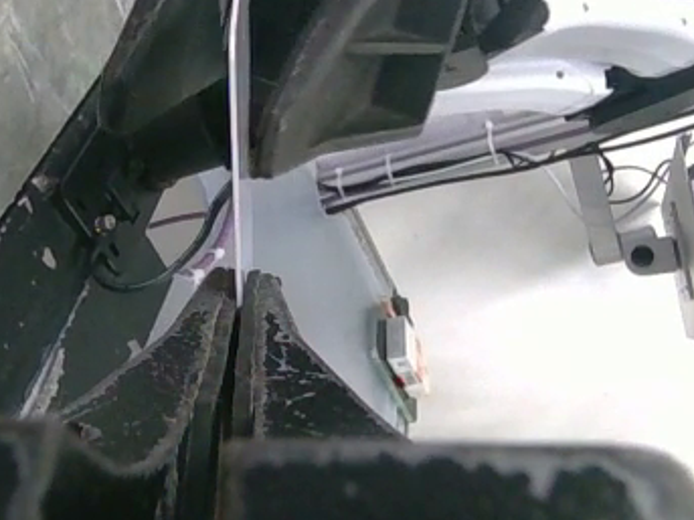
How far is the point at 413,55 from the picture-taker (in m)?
0.197

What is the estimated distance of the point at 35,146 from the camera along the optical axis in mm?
420

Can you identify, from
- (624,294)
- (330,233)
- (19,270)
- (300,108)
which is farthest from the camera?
(624,294)

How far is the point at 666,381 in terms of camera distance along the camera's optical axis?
106.0 centimetres

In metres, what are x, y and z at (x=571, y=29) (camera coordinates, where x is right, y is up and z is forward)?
(0.112, 0.116, 0.398)

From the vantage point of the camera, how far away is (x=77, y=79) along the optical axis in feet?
1.544

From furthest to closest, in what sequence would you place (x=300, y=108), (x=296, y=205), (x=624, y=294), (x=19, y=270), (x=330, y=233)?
1. (x=624, y=294)
2. (x=330, y=233)
3. (x=296, y=205)
4. (x=19, y=270)
5. (x=300, y=108)

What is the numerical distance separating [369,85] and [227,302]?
0.092 metres

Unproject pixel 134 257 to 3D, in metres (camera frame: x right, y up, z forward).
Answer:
(-0.130, 0.001, 0.478)

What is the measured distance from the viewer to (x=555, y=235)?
1.021 meters

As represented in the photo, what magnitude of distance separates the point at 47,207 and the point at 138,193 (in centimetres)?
8.0

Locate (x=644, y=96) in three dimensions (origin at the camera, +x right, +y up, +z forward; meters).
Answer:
(0.190, 0.106, 0.518)

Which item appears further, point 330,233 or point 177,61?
point 330,233

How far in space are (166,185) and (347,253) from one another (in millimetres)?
410

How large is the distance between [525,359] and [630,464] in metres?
1.088

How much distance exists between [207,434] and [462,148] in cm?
74.5

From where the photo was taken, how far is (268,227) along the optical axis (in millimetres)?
698

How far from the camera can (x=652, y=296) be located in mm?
1012

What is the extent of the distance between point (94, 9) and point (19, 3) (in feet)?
0.257

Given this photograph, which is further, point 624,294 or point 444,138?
point 624,294

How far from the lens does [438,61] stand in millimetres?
199

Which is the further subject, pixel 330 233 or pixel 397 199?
pixel 397 199

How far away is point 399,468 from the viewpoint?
34 mm
